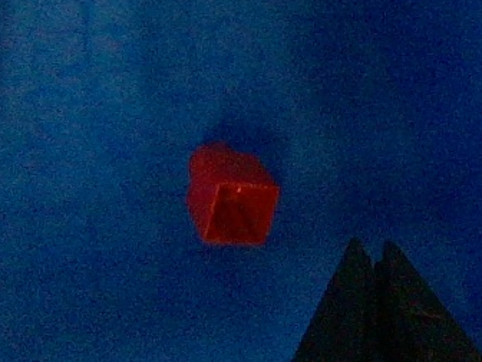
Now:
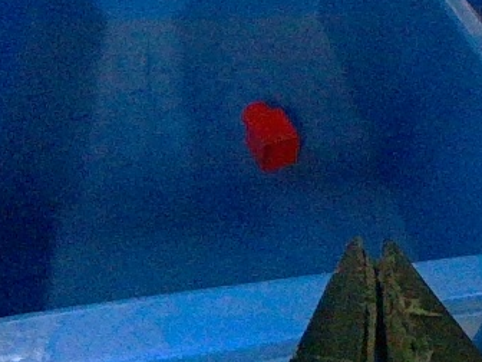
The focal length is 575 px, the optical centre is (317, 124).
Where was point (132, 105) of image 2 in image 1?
[61, 94]
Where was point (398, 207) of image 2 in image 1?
[466, 277]
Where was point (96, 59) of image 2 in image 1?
[2, 9]
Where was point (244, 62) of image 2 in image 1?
[230, 16]
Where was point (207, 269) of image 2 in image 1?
out of view
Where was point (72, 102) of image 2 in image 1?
out of view
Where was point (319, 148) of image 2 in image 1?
[346, 170]
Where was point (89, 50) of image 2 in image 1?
out of view
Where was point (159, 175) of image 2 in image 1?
[107, 226]
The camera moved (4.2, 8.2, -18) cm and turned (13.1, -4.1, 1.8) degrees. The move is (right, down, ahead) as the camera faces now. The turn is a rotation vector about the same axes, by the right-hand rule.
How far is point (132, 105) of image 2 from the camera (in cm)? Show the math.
Match in image 1: (61, 94)
Lens distortion: small
With the camera's turn undone = (61, 94) rotated by (-13.1, 4.1, -1.8) degrees = (107, 233)
Parallax in y = 233 - 105 = 128 px
Pixels from centre = 233 - 124 = 109 px
Depth = (focal length * move down - pixels from centre * move ahead) / parallax = (575 * 8.2 - 109 * (-18)) / 128 = (4715 - (-1962)) / 128 = 6677 / 128 = 52.2 cm
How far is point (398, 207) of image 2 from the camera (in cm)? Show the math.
Match in image 1: (466, 277)
Lens distortion: small
With the camera's turn undone = (466, 277) rotated by (-13.1, 4.1, -1.8) degrees = (535, 429)
Parallax in y = 429 - 207 = 222 px
Pixels from centre = 429 - 124 = 305 px
Depth = (focal length * move down - pixels from centre * move ahead) / parallax = (575 * 8.2 - 305 * (-18)) / 222 = (4715 - (-5490)) / 222 = 10205 / 222 = 46.0 cm
